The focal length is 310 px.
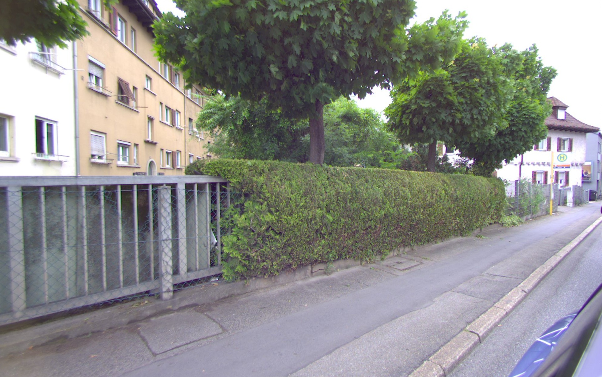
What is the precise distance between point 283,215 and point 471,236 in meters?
6.56

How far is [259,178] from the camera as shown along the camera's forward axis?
3751 millimetres

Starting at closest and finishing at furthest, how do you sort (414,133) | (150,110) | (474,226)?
(414,133) < (474,226) < (150,110)

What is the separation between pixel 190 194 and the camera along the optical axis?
3498 millimetres

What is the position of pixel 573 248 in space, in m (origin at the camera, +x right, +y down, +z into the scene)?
(6.66, 1.47, 7.49)

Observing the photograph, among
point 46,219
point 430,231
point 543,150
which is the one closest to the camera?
point 46,219

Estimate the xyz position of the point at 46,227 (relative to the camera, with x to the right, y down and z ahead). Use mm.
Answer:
(-2099, 341, 2611)

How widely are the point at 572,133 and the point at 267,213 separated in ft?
115

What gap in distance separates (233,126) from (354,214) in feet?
25.8

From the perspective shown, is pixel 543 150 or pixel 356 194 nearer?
pixel 356 194

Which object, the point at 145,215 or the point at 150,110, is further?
the point at 150,110

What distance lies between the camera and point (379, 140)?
1354cm

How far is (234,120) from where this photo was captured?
1204 cm

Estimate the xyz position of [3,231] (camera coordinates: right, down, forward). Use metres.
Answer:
(-2.33, 0.36, 2.48)

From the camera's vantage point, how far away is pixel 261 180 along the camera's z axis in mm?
3758

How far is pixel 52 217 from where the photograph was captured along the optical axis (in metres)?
2.67

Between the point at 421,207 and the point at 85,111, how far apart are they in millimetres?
13056

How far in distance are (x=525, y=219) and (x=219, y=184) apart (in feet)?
46.8

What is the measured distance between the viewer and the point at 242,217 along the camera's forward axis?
359 cm

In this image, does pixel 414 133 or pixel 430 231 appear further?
pixel 414 133

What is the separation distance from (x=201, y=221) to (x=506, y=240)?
786 cm

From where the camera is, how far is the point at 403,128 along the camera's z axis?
7.44 m

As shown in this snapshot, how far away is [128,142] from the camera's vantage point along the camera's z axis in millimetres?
16147
